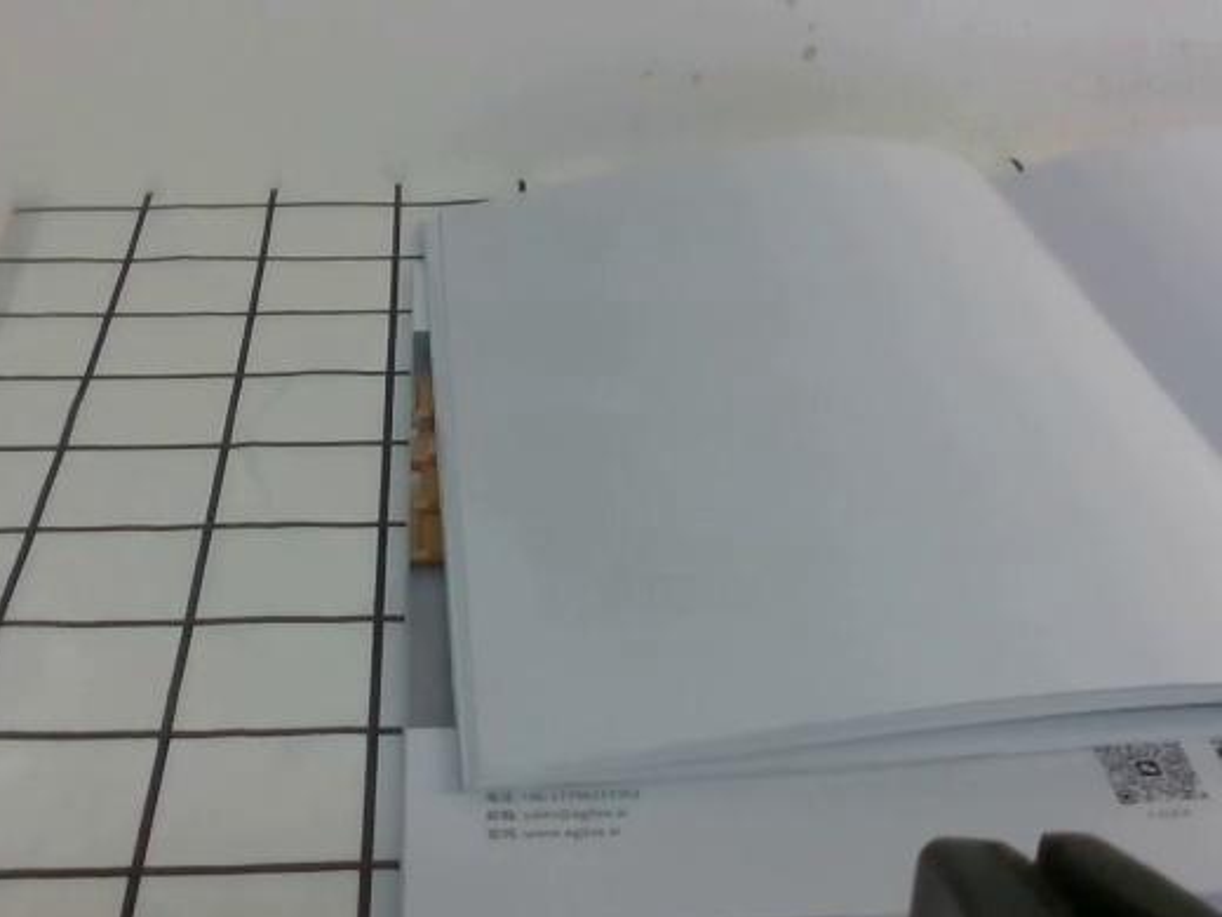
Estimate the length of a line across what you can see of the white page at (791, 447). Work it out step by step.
True span ≈ 21.5 cm
Opposite edges: (444, 489), (1167, 402)
Span in pixels = sqrt((1167 - 444)^2 + (489 - 402)^2) = 728 px
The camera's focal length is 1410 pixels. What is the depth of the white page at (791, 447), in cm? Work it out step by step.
Depth = focal length * true span / span in pixels = 1410 * 21.5 / 728 = 41.6 cm
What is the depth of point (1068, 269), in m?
0.507
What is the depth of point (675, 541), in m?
0.382
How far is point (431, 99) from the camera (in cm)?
57.7
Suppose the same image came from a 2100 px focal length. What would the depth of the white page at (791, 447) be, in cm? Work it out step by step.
Depth = focal length * true span / span in pixels = 2100 * 21.5 / 728 = 62.0 cm
